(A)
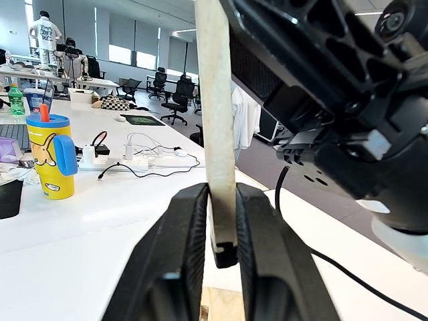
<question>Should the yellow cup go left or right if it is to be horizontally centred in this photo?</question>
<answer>right</answer>
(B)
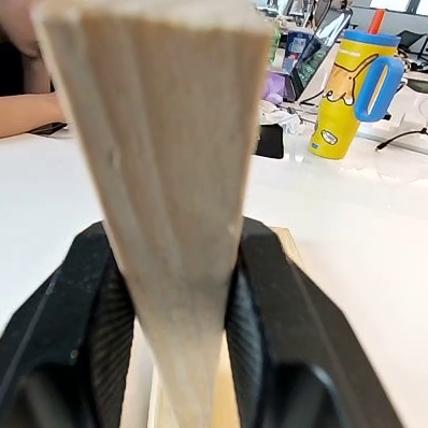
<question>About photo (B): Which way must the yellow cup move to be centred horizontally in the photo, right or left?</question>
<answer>left</answer>
